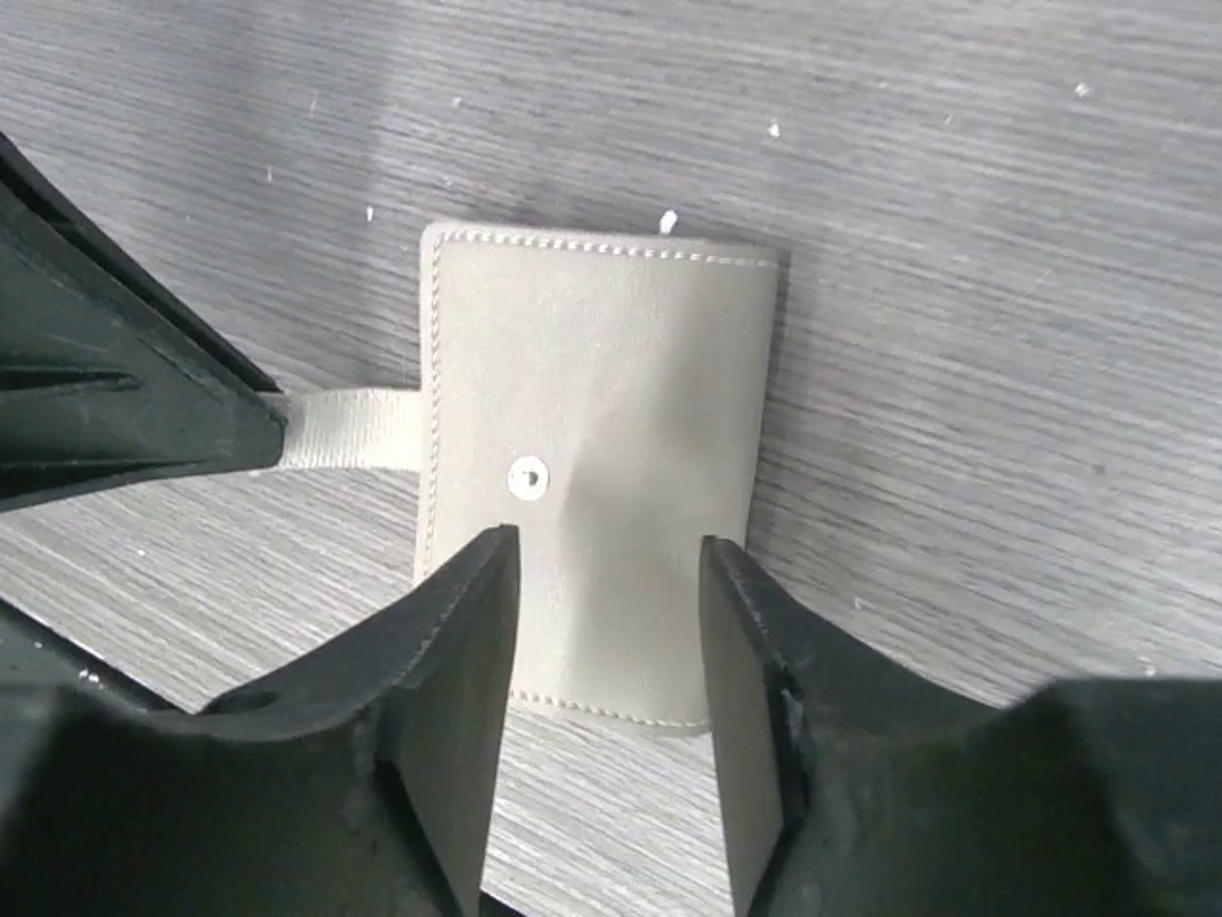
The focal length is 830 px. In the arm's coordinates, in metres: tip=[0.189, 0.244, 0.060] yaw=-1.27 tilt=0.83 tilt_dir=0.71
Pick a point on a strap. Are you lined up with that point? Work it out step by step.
Strap: at (352, 425)
Going straight down, the gripper lands at: (652, 527)
Error right in the image ~ -0.080 m
Error up in the image ~ 0.018 m
Image right, in the arm's axes = (cos(yaw), sin(yaw)) = (cos(-1.27), sin(-1.27)) = (0.296, -0.955)
Image up, in the arm's axes = (-sin(yaw), cos(yaw)) = (0.955, 0.296)
Move = error right * image right + error up * image up = -0.080 * (0.296, -0.955) + 0.018 * (0.955, 0.296) = (-0.006, 0.082) m
Goal = tip + move = (0.189, 0.244) + (-0.006, 0.082) = (0.183, 0.326) m
Distance to move = sqrt((-0.006)**2 + 0.082**2) = 0.082 m
Lined up (within 0.02 m)? 0.082 >= 0.02, so no
